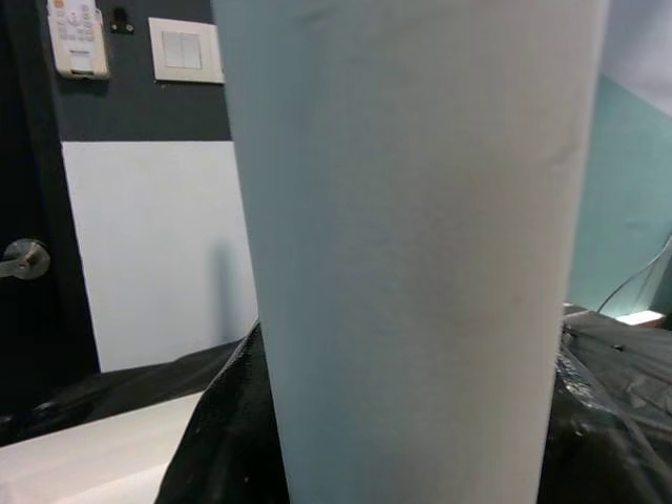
**Question:** What's the as-the-crow-flies distance from the surface at [97, 292] to the surface at [519, 333]?
(a) 149.3 centimeters
(b) 68.4 centimeters
**Answer:** (b)

**Question:** which of the surface at [38, 267] and the surface at [519, 333] does the camera see from farther away
(a) the surface at [519, 333]
(b) the surface at [38, 267]
**Answer:** (b)

**Question:** How far away from the viewer does the surface at [26, 236] sit?
(a) 57.2 centimeters
(b) 88.6 centimeters
(c) 36.9 centimeters
(d) 23.8 centimeters
**Answer:** (a)

